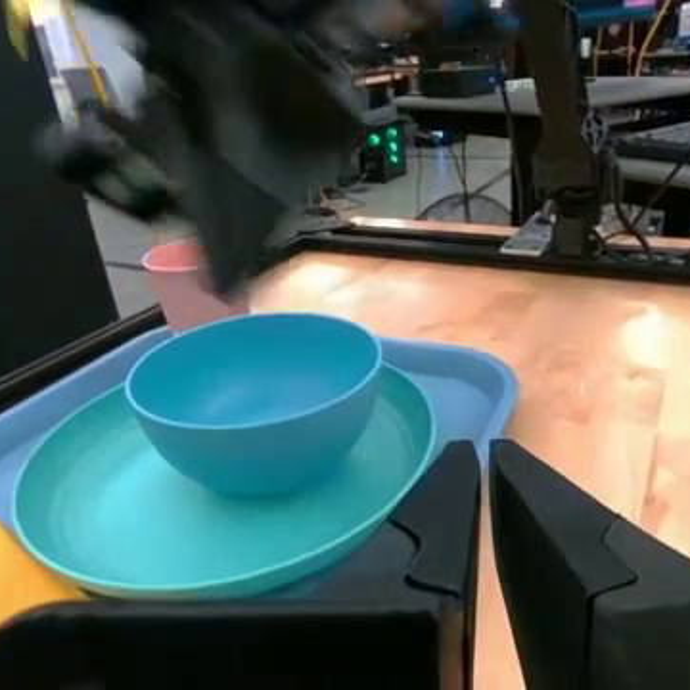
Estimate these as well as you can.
[INFO] the teal plate at (x=89, y=518) along-axis distance ahead of gripper: 21.1 centimeters
[INFO] fingertip-to-teal bowl at (x=253, y=399) lateral offset: 12.5 centimeters to the left
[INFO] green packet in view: 0
